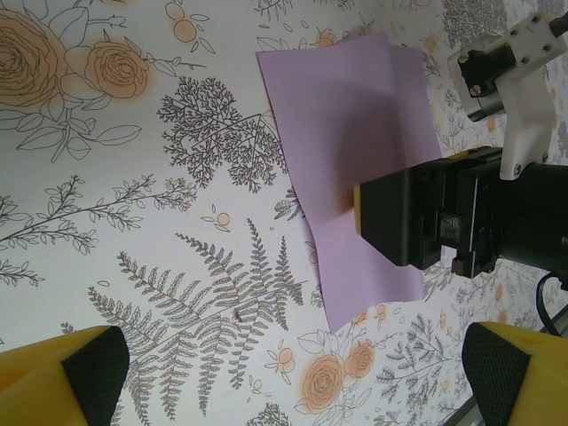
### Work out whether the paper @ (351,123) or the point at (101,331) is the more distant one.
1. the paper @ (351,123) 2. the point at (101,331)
1. the paper @ (351,123)

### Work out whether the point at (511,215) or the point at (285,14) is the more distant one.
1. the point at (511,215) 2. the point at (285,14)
2. the point at (285,14)

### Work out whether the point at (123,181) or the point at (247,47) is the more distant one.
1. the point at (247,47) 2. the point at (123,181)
1. the point at (247,47)

